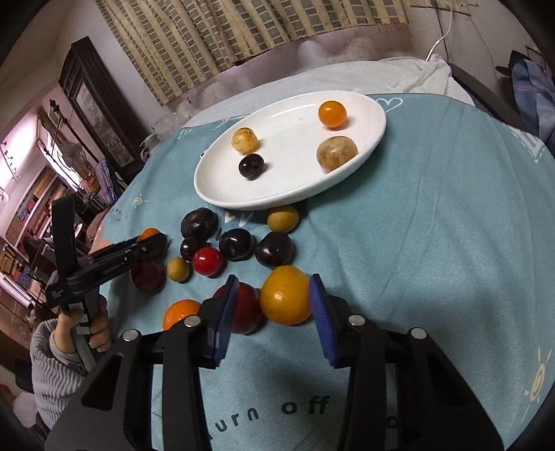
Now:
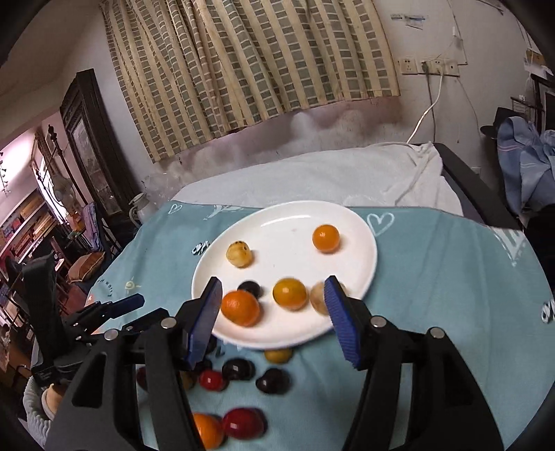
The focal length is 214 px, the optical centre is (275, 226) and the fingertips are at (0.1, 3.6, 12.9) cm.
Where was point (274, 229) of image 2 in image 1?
[281, 119]
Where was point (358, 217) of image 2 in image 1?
[366, 97]
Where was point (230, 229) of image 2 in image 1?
[237, 124]
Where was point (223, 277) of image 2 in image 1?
[228, 164]
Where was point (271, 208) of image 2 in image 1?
[278, 102]
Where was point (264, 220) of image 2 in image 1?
[271, 113]
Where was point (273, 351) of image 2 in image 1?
[276, 214]
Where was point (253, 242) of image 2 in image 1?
[260, 132]
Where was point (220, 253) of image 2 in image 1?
[225, 144]
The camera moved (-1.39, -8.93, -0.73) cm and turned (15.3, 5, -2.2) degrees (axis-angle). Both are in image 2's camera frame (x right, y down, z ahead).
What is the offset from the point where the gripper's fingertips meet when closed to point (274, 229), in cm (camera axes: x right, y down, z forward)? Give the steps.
Same point in image 1: (281, 119)
Lens distortion: too large to triangulate
Depth by eye ≈ 36.9 cm
Right of the camera = (x - centre x) × depth / focal length = (274 - 275) × 36.9 / 214 = -0.2 cm
Down from the camera = (y - centre y) × depth / focal length = (229 - 226) × 36.9 / 214 = 0.5 cm
From the fingertips = (right, down, depth) - fingertips = (-0.2, 0.5, 36.9) - (0.1, 3.6, 12.9) = (-0.3, -3.1, 24.0) cm
Between the fingers? no
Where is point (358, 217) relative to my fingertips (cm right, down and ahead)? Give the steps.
Same point in image 1: (366, 97)
Lens distortion: too large to triangulate
Depth by eye ≈ 28.4 cm
Right of the camera ≈ 11.6 cm
Down from the camera ≈ -1.3 cm
From the fingertips = (right, down, depth) - fingertips = (11.6, -1.3, 28.4) - (0.1, 3.6, 12.9) = (11.5, -4.9, 15.5) cm
Between the fingers? no
